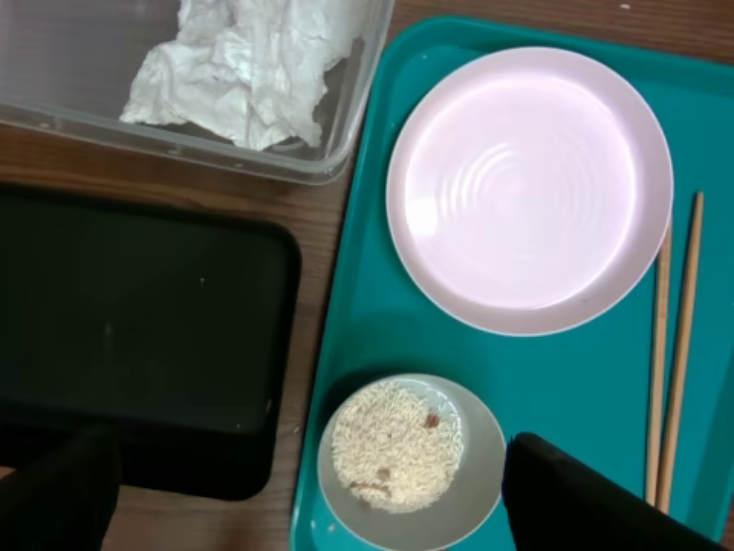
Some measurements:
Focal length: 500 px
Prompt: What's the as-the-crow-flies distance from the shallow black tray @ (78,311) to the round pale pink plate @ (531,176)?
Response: 32.7cm

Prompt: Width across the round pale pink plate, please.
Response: 18.4cm

